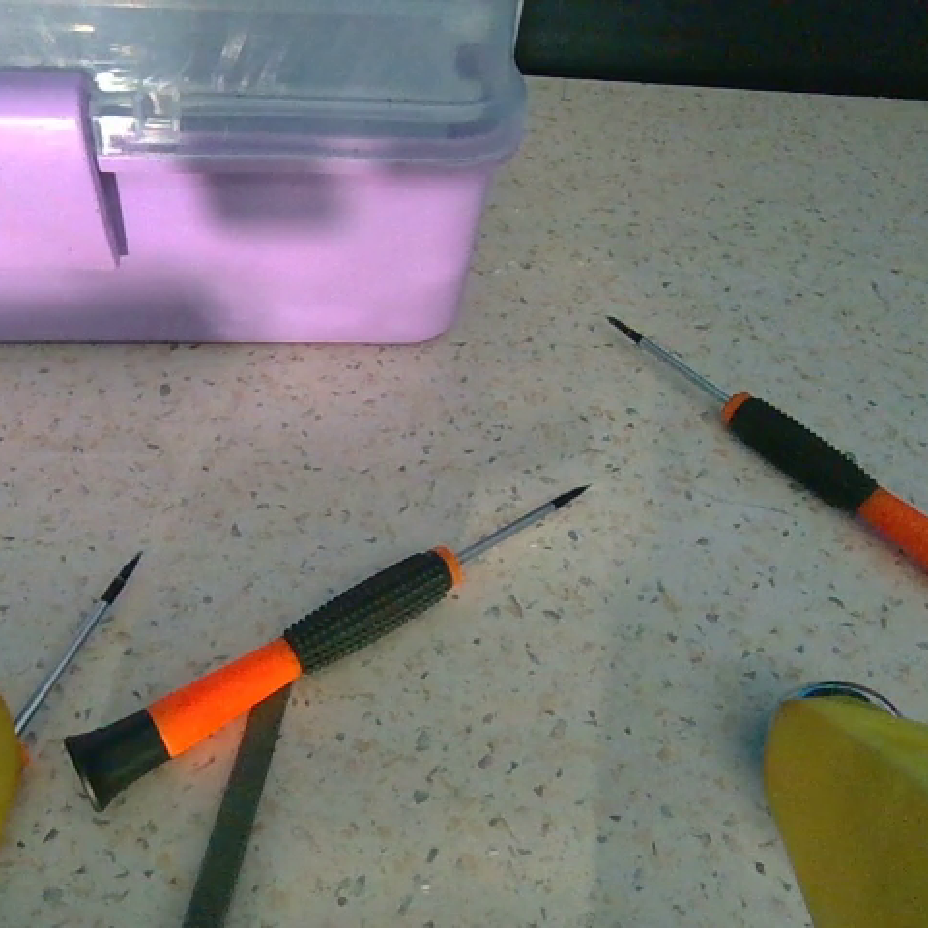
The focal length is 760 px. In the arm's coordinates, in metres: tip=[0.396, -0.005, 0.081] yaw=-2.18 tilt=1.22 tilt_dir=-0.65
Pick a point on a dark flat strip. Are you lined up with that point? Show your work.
Dark flat strip: pixel (242, 793)
Spot straight below the gripper: (355, 883)
Gap right in the image: about -0.023 m
Gap up in the image: about 0.016 m
Image right, in the arm's axes = (cos(yaw), sin(yaw)) = (cos(-2.18), sin(-2.18)) = (-0.572, -0.820)
Image up, in the arm's axes = (-sin(yaw), cos(yaw)) = (0.820, -0.572)
Move = gap right * image right + gap up * image up = -0.023 * (-0.572, -0.820) + 0.016 * (0.820, -0.572) = (0.026, 0.010) m
New position = tip + move = (0.396, -0.005) + (0.026, 0.010) = (0.422, 0.005) m
Length of the move = sqrt(0.026^2 + 0.010^2) = 0.028 m
Lined up (within 0.02 m)? 0.028 >= 0.02, so no
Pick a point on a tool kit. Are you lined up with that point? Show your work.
Tool kit: pixel (126, 194)
Spot straight below the gripper: (355, 883)
Gap right in the image: about -0.066 m
Gap up in the image: about 0.142 m
Image right, in the arm's axes = (cos(yaw), sin(yaw)) = (cos(-2.18), sin(-2.18)) = (-0.572, -0.820)
Image up, in the arm's axes = (-sin(yaw), cos(yaw)) = (0.820, -0.572)
Move = gap right * image right + gap up * image up = -0.066 * (-0.572, -0.820) + 0.142 * (0.820, -0.572) = (0.154, -0.027) m
New position = tip + move = (0.396, -0.005) + (0.154, -0.027) = (0.550, -0.032) m
Length of the move = sqrt(0.154^2 + (-0.027)^2) = 0.156 m
Lined up (within 0.02 m)? 0.156 >= 0.02, so no
